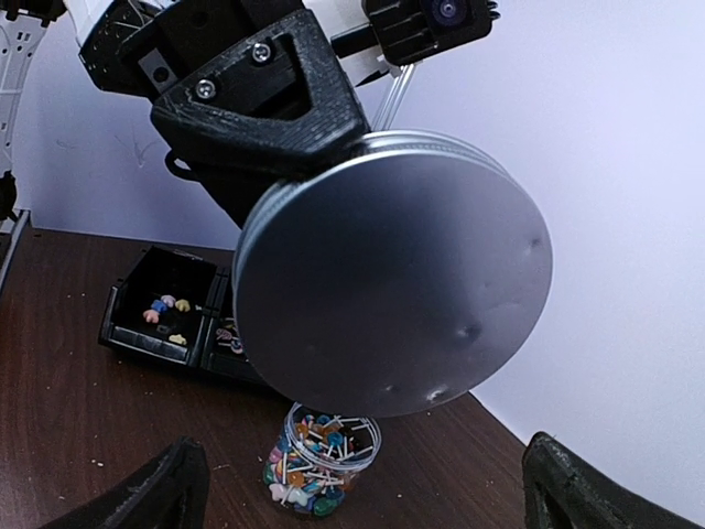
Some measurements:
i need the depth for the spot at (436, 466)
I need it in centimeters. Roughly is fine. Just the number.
42

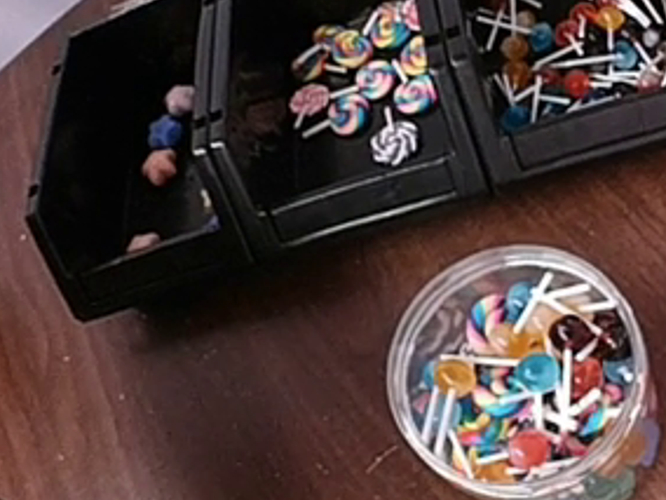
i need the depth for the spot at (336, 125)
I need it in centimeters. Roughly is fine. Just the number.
44

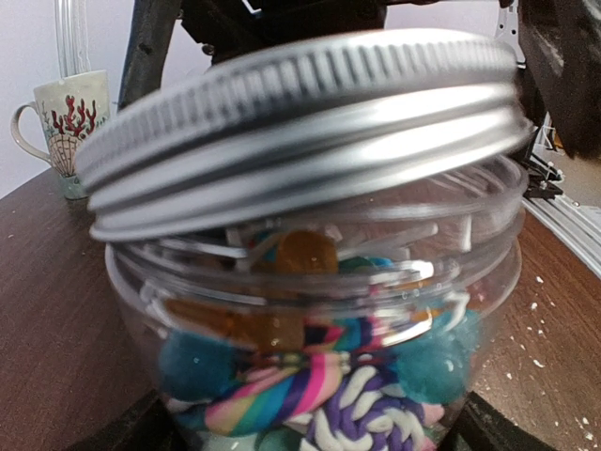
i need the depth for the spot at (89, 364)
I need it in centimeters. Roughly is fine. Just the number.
12

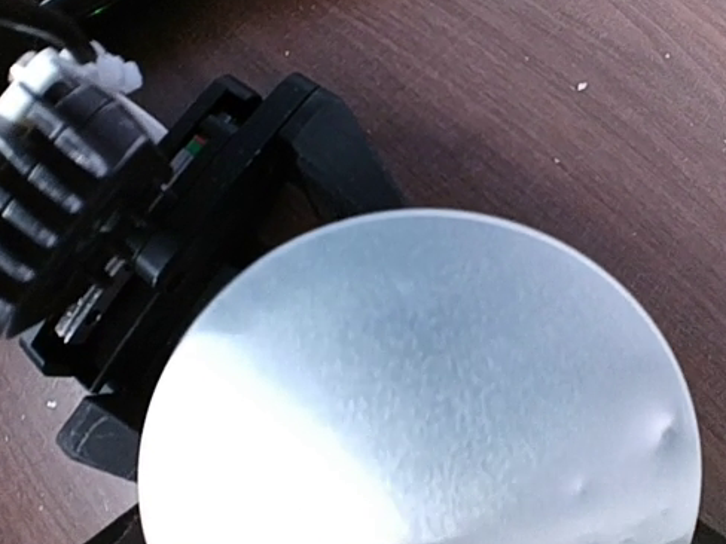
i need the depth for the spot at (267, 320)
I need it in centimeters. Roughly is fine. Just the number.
7

